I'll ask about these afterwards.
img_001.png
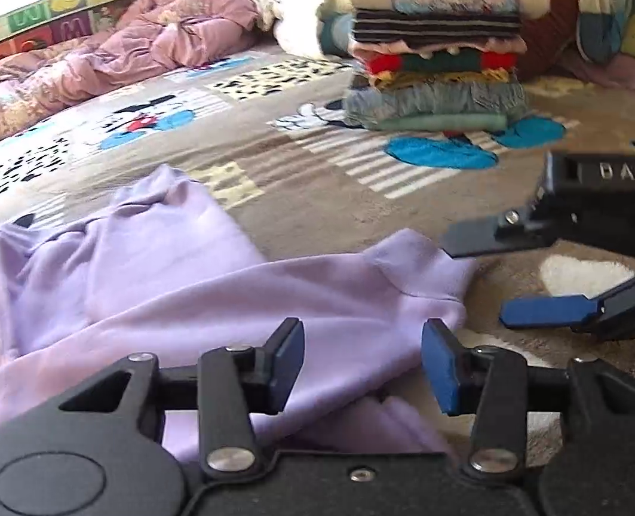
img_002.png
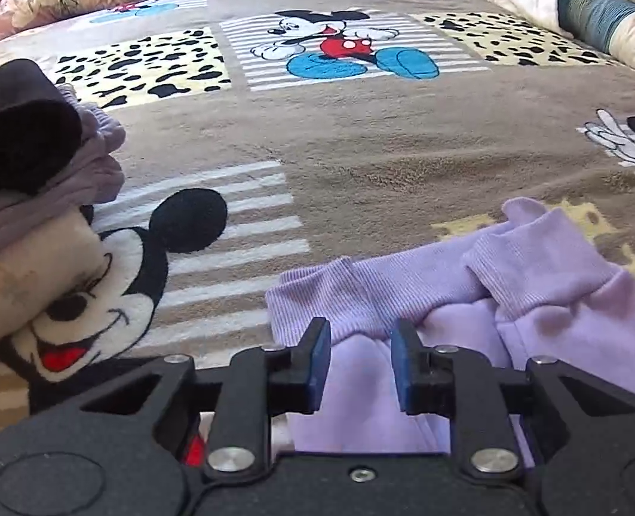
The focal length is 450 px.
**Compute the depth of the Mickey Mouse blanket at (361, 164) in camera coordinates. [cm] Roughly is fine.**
~33 centimeters

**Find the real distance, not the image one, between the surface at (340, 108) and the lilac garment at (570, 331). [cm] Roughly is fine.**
~30 centimeters

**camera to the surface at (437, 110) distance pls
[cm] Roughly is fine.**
~41 centimeters

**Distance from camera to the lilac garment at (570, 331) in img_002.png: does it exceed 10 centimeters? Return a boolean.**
true

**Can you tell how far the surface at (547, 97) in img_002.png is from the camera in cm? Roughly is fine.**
~45 centimeters

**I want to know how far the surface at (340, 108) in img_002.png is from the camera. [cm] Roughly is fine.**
~41 centimeters

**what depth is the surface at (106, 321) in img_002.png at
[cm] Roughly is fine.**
~23 centimeters

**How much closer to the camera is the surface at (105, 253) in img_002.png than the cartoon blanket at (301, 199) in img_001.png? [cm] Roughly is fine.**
14 centimeters

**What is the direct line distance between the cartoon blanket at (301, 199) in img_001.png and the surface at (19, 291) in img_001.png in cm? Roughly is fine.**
~28 centimeters

